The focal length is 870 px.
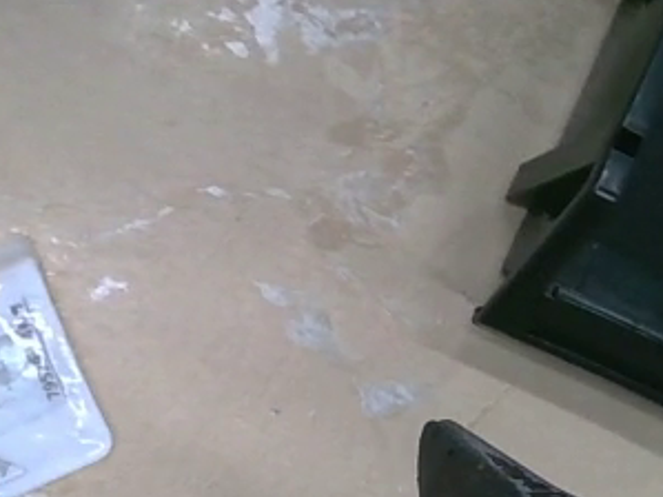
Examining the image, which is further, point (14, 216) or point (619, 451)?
point (619, 451)

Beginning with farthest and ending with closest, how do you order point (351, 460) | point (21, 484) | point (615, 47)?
point (615, 47), point (351, 460), point (21, 484)

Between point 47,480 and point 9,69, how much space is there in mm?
146

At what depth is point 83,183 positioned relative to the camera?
0.302 meters

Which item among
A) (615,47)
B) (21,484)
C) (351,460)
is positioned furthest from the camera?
(615,47)

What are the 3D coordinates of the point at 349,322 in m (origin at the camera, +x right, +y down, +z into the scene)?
(0.006, 0.027, 0.313)

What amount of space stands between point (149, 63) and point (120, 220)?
5.8 cm

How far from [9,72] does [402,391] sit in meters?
0.182

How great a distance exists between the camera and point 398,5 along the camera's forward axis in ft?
1.077

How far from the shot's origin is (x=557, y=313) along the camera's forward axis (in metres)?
0.281

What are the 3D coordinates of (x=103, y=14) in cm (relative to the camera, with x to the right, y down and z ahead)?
(-8.3, -8.5, 30.9)

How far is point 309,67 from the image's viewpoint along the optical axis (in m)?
0.320

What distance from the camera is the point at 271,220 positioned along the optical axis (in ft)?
1.024

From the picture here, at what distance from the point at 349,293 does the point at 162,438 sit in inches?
3.31

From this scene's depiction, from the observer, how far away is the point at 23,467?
0.286 meters

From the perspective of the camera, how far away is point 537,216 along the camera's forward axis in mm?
316

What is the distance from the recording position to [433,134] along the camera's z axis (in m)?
0.326

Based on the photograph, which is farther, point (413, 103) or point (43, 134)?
point (413, 103)

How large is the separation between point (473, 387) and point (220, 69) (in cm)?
14.7

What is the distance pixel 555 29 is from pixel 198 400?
19.1 cm

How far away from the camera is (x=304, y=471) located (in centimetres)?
30.5

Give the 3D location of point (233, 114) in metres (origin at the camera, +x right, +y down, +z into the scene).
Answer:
(-0.036, -0.048, 0.314)
